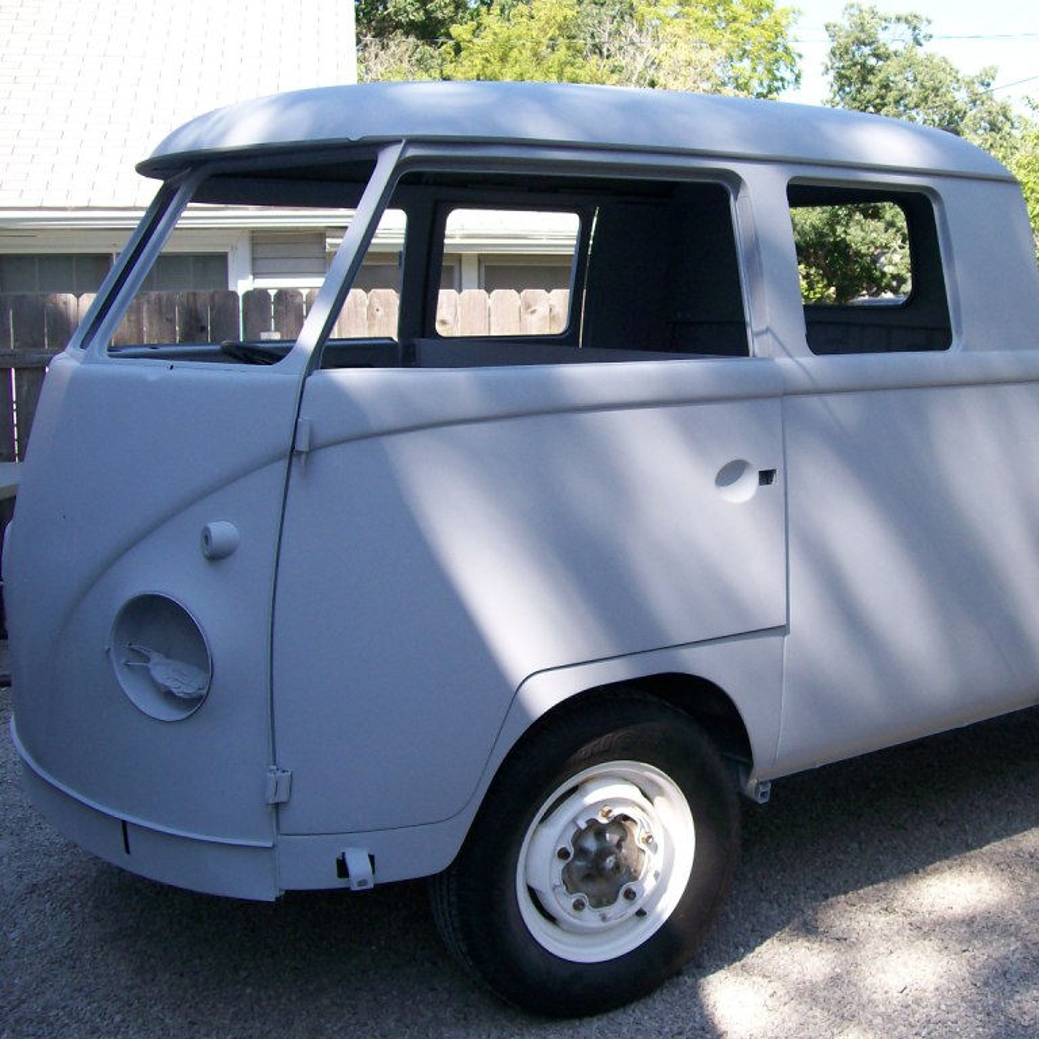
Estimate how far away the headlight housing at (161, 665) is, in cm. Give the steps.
Edge pixels: (160, 594), (160, 721)
Real span ≈ 22.1 cm
Span in the image = 721 − 594 = 127 px
Focal length ≈ 1440 px
Distance = focal length × real span / span in the image = 1440 × 22.1 / 127 = 250.6 cm
